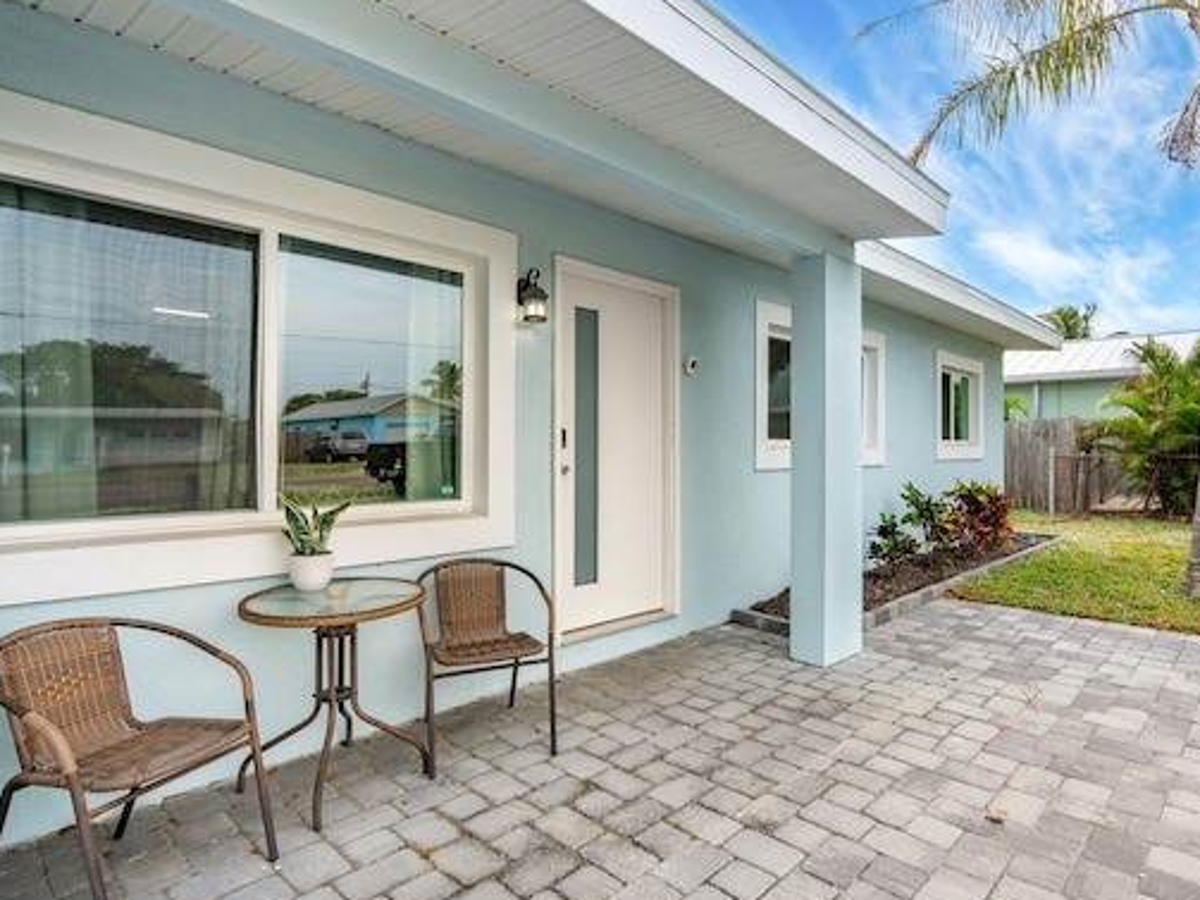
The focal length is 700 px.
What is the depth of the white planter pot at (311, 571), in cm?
288.9
